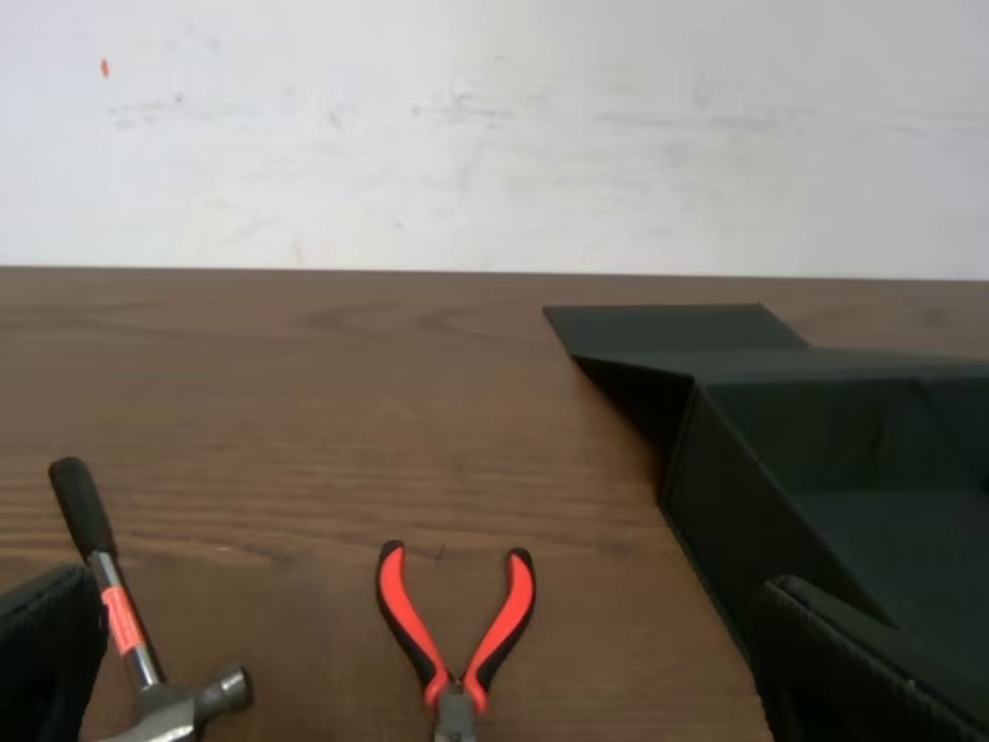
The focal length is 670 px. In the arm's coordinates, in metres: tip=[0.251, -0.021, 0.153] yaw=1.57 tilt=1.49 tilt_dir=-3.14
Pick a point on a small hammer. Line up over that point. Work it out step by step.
Small hammer: at (174, 710)
Where the gripper would land: below the picture
Error right in the picture ~ -0.086 m
Error up in the picture ~ 0.077 m
Picture right, in the arm's axes = (cos(yaw), sin(yaw)) = (cos(1.57), sin(1.57)) = (0.001, 1.000)
Picture up, in the arm's axes = (-sin(yaw), cos(yaw)) = (-1.000, 0.001)
Move = error right * picture right + error up * picture up = -0.086 * (0.001, 1.000) + 0.077 * (-1.000, 0.001) = (-0.077, -0.086) m
Goal = tip + move = (0.251, -0.021) + (-0.077, -0.086) = (0.174, -0.107) m
Length of the move = sqrt((-0.077)**2 + (-0.086)**2) = 0.115 m
Lined up to begin with (within 0.02 m)? 0.115 >= 0.02, so no
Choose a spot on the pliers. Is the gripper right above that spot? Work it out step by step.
Pliers: at (454, 691)
Where the gripper would land: below the picture
Error right in the picture ~ 0.016 m
Error up in the picture ~ 0.092 m
Picture right, in the arm's axes = (cos(yaw), sin(yaw)) = (cos(1.57), sin(1.57)) = (0.001, 1.000)
Picture up, in the arm's axes = (-sin(yaw), cos(yaw)) = (-1.000, 0.001)
Move = error right * picture right + error up * picture up = 0.016 * (0.001, 1.000) + 0.092 * (-1.000, 0.001) = (-0.092, 0.016) m
Goal = tip + move = (0.251, -0.021) + (-0.092, 0.016) = (0.159, -0.005) m
Length of the move = sqrt((-0.092)**2 + 0.016**2) = 0.093 m
Lined up (within 0.02 m)? 0.093 >= 0.02, so no
